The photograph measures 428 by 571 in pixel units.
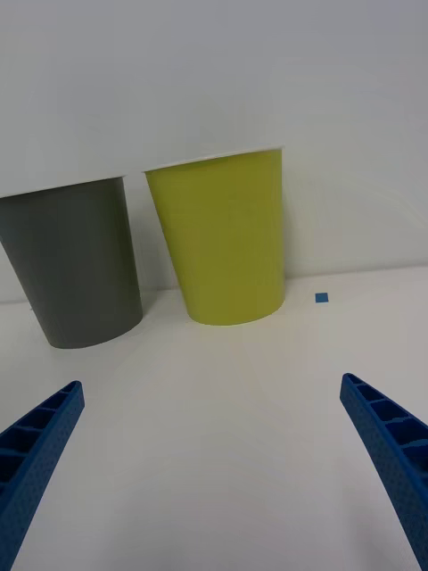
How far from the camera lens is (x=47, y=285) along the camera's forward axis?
477 mm

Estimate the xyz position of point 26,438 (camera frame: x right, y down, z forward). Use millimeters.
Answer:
(-66, 54, 123)

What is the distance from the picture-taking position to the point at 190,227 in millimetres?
456

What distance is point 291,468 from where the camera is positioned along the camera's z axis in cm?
25.9

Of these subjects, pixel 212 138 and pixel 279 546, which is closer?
pixel 279 546

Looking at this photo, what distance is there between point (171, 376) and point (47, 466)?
292 mm

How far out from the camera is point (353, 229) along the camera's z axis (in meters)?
0.607

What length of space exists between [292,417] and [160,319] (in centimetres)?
31.2

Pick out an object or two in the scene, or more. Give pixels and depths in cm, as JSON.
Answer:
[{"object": "gray bin", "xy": [77, 259], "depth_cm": 46.9}, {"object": "light green bin", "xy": [228, 241], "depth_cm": 45.9}]

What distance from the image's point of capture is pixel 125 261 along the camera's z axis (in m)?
0.529

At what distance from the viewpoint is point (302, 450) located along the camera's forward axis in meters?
0.274

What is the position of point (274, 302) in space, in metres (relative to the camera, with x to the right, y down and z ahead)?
(0.092, 0.024, 0.525)

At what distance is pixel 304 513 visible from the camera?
22.5 centimetres

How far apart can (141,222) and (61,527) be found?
0.523 meters

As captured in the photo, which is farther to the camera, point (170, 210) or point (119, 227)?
point (119, 227)

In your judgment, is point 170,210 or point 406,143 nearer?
point 170,210

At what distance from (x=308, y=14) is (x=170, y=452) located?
592 mm

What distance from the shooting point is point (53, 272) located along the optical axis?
46.8 cm
